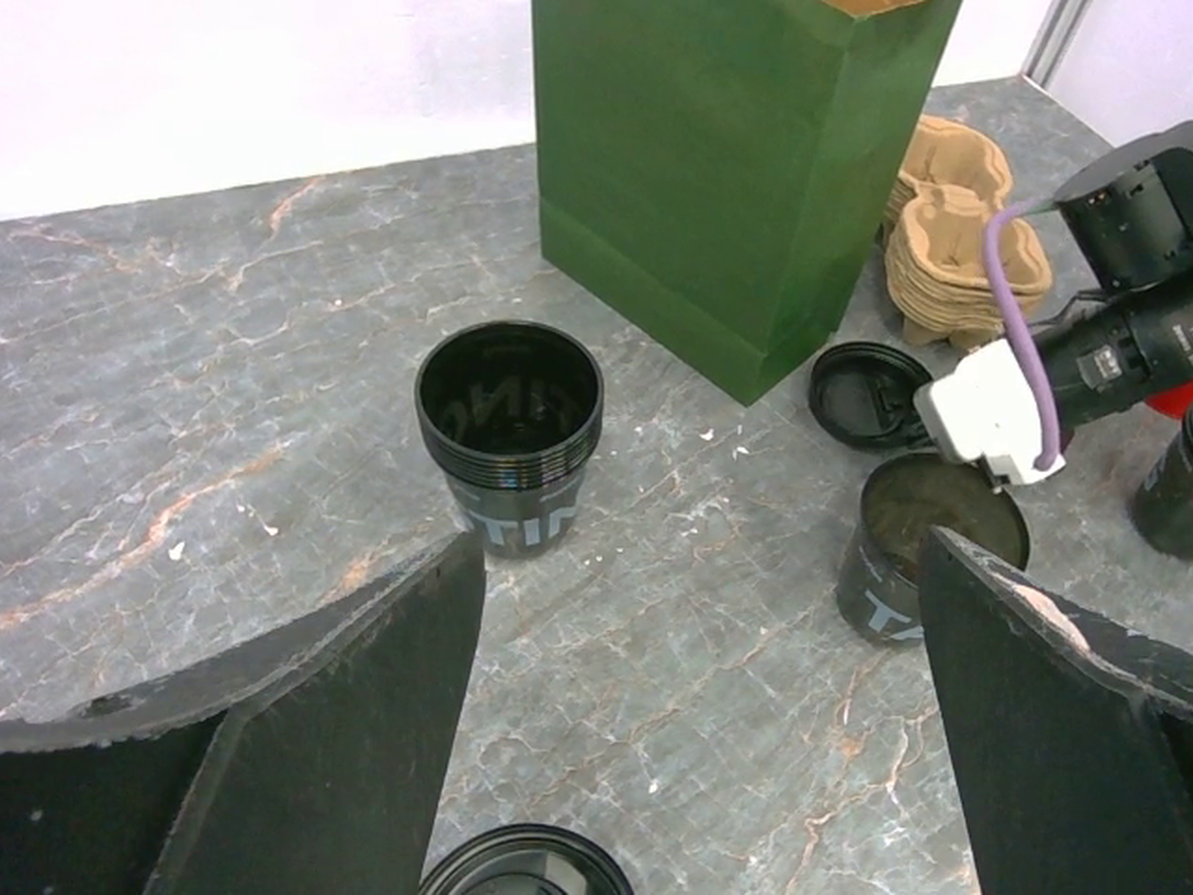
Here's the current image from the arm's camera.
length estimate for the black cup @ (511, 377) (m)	0.128
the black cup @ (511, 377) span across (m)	0.080
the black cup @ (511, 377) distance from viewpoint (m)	0.434
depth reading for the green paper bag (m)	0.414
